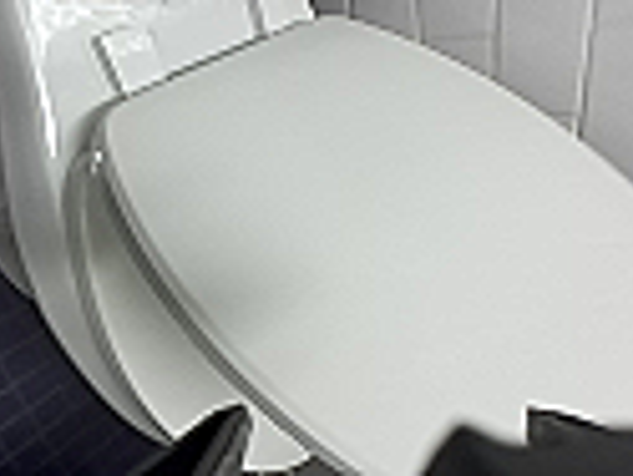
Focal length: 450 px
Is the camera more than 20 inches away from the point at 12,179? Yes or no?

no

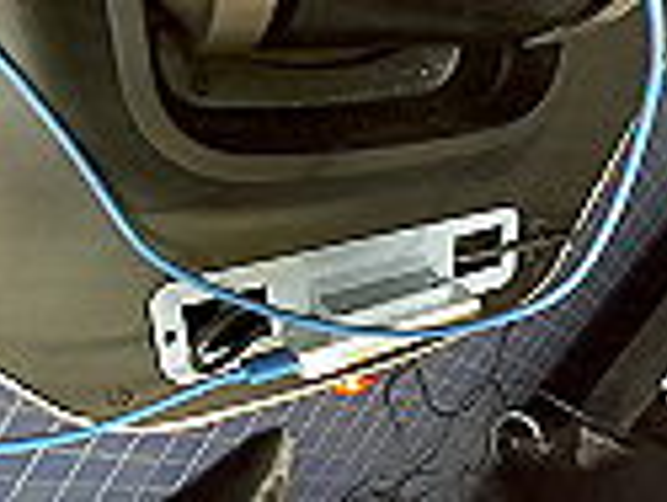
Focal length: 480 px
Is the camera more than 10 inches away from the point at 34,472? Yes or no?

yes

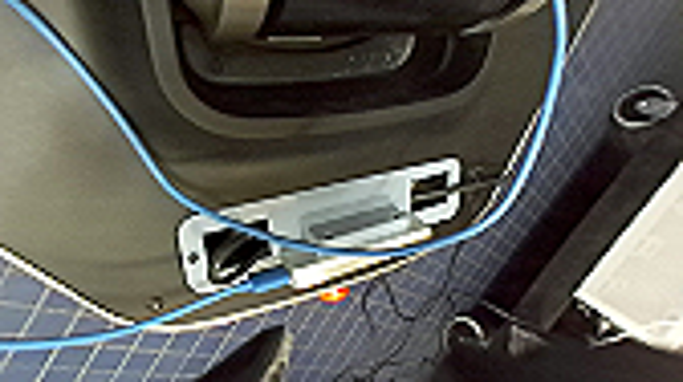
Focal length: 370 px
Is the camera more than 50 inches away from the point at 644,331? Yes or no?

no

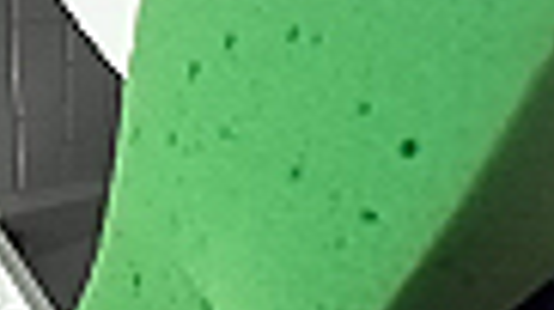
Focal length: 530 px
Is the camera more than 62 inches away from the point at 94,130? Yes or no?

no

